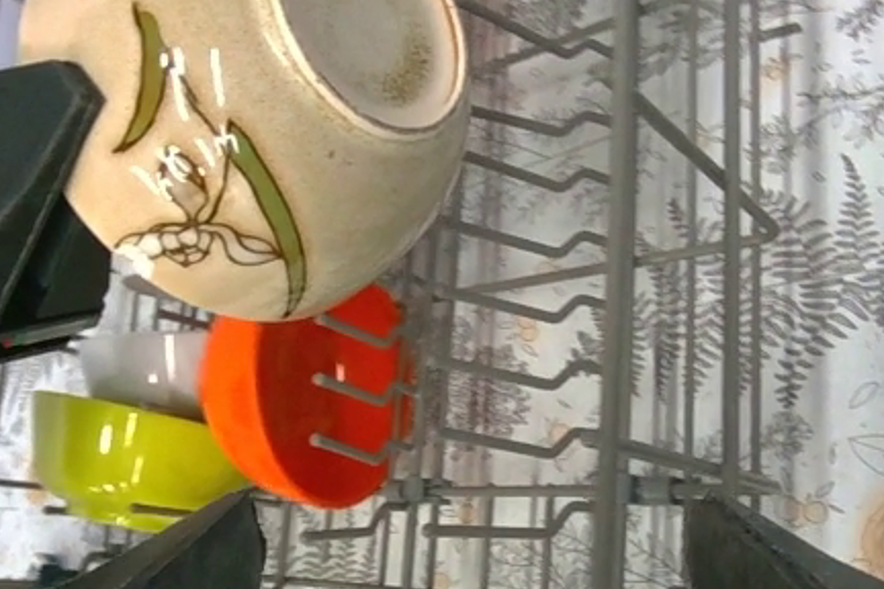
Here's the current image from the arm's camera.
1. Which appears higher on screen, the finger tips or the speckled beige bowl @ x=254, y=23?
The speckled beige bowl @ x=254, y=23
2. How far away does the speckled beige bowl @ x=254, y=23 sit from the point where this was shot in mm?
186 millimeters
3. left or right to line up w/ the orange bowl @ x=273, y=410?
Left
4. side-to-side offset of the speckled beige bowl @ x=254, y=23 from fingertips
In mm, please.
Left 46 millimeters
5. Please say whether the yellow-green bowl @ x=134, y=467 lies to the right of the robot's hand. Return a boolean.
False
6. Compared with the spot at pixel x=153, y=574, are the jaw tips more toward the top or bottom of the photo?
Top
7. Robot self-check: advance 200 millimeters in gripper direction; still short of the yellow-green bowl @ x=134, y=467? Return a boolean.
False
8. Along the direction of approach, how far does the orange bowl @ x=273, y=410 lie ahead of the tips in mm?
135 millimeters
